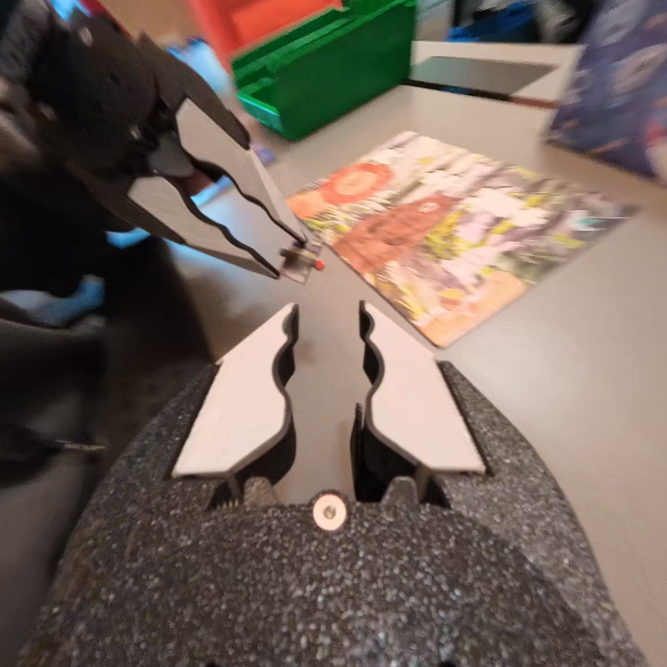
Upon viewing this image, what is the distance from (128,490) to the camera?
59 mm

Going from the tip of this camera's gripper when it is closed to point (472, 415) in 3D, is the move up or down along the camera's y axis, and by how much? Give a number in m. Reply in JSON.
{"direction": "down", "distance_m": 0.037}

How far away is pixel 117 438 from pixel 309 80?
539 mm

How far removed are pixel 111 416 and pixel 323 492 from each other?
19.0 centimetres

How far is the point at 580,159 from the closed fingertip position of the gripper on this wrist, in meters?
0.333

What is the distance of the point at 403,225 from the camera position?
300mm

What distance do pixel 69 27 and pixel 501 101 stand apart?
479 mm

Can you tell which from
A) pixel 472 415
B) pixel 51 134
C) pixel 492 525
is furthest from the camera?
pixel 51 134

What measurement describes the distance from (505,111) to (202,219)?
43.3 centimetres

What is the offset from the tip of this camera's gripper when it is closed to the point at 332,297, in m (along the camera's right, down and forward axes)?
(0.000, -0.020, 0.119)

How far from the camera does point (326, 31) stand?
0.564m

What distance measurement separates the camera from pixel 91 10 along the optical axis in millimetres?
874

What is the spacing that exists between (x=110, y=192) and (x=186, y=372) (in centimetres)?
13.9

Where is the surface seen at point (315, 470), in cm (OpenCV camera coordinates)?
(-1.2, 9.2, 18.8)

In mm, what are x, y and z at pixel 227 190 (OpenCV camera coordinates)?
(-174, -234, 457)

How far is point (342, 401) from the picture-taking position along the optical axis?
0.210m

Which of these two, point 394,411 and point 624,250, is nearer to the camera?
point 394,411

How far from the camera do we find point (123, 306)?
1.033 feet

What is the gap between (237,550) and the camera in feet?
0.153

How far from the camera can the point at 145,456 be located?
0.065 meters

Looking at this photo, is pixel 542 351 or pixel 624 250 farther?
pixel 624 250

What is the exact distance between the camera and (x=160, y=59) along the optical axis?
0.510 ft

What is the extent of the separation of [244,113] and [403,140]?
0.459 metres

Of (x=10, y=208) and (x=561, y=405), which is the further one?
(x=10, y=208)

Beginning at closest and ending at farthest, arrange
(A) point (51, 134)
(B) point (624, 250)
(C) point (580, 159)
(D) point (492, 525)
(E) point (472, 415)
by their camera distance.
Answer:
(D) point (492, 525) → (E) point (472, 415) → (A) point (51, 134) → (B) point (624, 250) → (C) point (580, 159)

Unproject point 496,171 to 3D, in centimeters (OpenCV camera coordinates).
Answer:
(18.2, -18.1, 31.2)

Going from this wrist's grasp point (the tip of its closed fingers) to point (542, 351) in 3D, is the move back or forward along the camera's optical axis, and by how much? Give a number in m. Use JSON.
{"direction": "forward", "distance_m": 0.040}
